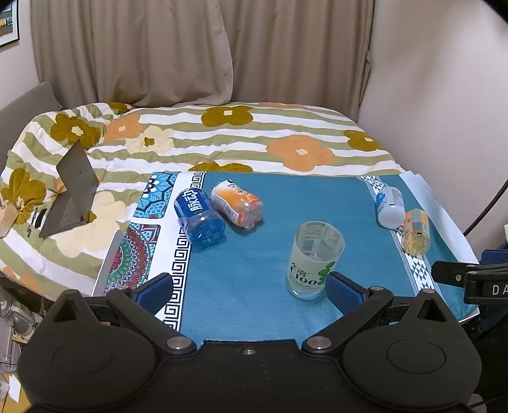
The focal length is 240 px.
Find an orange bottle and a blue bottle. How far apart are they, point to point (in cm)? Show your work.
Orange bottle: at (238, 206), depth ~ 38.7 cm
Blue bottle: at (198, 218), depth ~ 35.7 cm
Gap across the image ~ 6.2 cm
Depth gap = 38.7 - 35.7 = 3.0 cm
Straight-line distance = sqrt(gap across the image**2 + depth gap**2) = sqrt(6.2**2 + 3.0**2) = 6.9 cm
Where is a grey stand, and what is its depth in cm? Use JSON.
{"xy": [71, 190], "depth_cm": 56.7}
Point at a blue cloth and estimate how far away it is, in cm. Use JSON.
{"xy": [285, 203], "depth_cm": 47.4}
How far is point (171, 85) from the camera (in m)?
1.266
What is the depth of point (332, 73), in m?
1.304
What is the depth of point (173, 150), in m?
0.965
